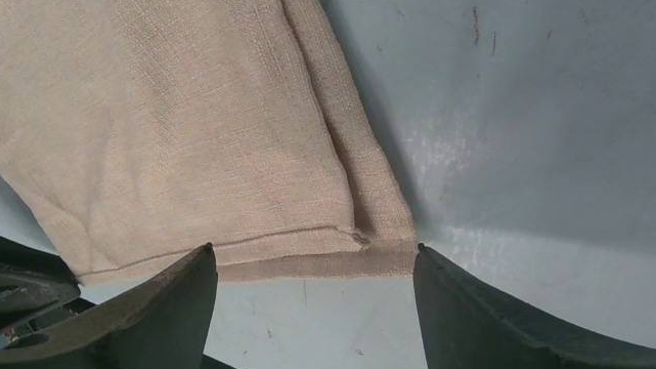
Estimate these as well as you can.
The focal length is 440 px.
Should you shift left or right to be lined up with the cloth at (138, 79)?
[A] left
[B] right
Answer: [A] left
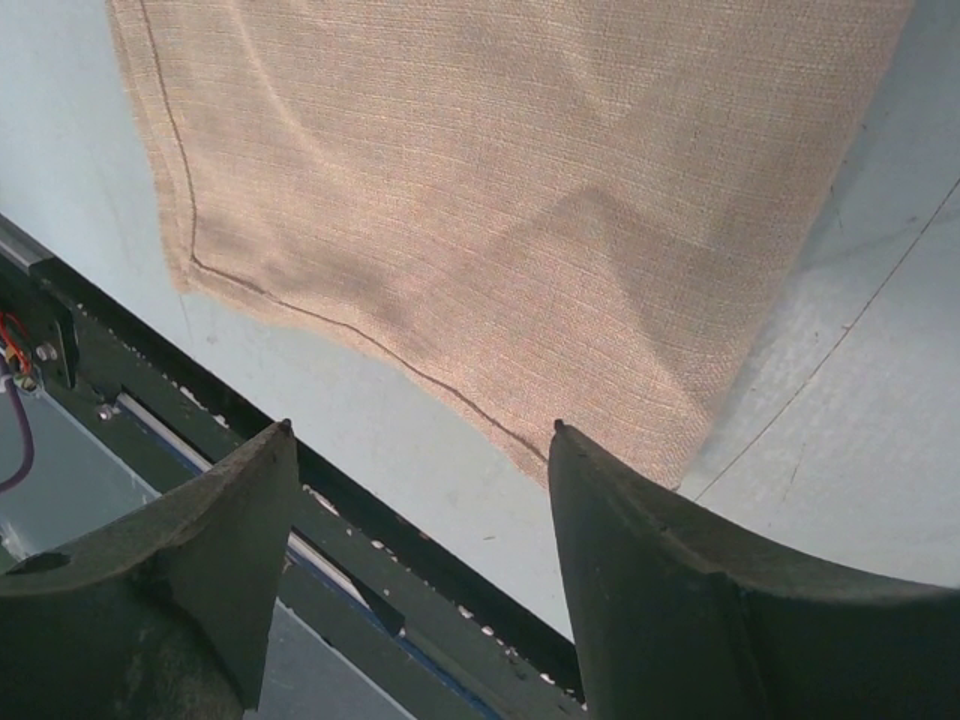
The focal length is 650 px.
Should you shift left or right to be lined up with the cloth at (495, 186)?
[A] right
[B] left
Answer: [A] right
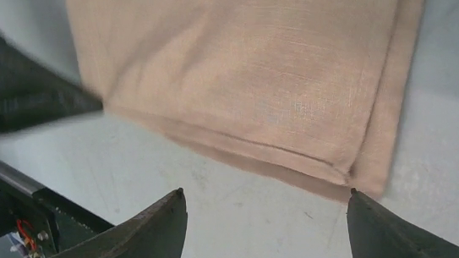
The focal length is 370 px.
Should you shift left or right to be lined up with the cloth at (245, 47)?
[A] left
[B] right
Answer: [A] left
